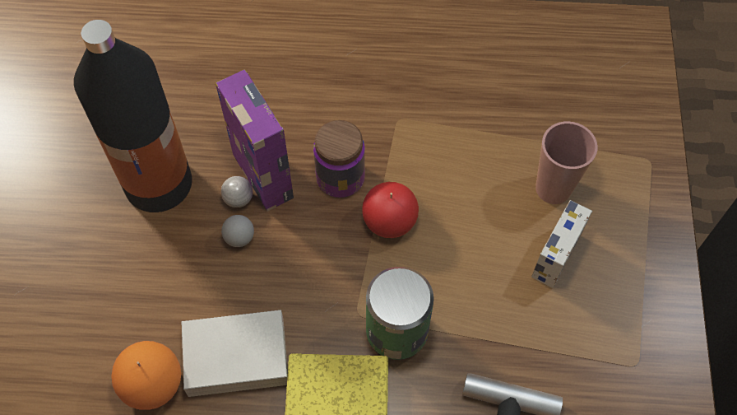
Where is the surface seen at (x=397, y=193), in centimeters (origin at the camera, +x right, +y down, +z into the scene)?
(3.5, -1.6, 113.1)

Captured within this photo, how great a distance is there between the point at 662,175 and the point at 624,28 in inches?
9.40

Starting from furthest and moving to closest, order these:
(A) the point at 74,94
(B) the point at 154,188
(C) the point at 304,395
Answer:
(A) the point at 74,94 > (B) the point at 154,188 > (C) the point at 304,395

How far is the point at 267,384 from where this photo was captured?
1.07 metres

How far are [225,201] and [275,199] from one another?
61 millimetres

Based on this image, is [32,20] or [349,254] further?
[32,20]

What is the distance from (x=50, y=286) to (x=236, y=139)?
28.9 centimetres

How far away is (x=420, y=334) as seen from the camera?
41.19 inches

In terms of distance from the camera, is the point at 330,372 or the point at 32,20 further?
the point at 32,20

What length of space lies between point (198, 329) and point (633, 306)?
20.45 inches

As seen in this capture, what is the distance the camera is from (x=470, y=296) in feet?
3.74

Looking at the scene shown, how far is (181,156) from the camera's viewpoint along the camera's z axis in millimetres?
1142

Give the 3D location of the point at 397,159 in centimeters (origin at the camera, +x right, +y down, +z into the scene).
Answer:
(3.8, -6.3, 122.6)

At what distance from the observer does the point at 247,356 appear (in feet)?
3.51

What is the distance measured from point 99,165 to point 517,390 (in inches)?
23.74

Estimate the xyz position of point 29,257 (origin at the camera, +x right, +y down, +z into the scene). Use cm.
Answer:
(-42.0, 6.2, 116.2)

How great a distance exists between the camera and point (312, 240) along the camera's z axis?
1173 millimetres

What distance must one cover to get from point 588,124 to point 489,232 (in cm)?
21.4

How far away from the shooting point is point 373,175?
1.22m

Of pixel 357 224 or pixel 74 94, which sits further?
pixel 74 94

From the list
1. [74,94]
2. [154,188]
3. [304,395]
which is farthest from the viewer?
[74,94]

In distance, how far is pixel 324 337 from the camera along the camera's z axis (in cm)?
111.5

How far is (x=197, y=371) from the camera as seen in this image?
1.06 meters
